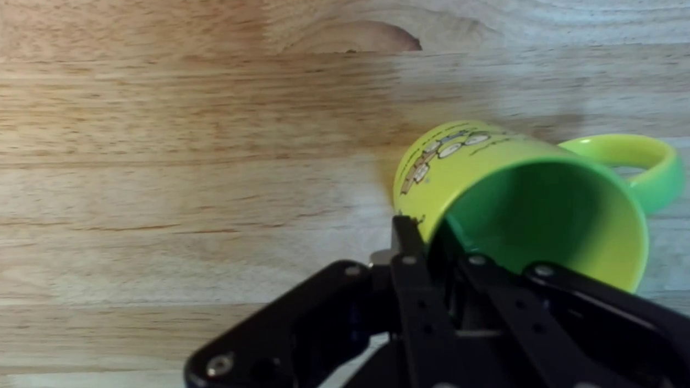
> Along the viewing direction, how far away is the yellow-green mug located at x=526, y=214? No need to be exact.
22 cm
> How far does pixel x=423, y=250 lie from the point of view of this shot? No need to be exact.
14 cm
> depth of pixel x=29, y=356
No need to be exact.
28 cm
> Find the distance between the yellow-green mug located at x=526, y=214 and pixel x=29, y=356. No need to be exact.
34 cm
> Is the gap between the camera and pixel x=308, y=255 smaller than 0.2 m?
No
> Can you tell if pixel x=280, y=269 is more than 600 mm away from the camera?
No
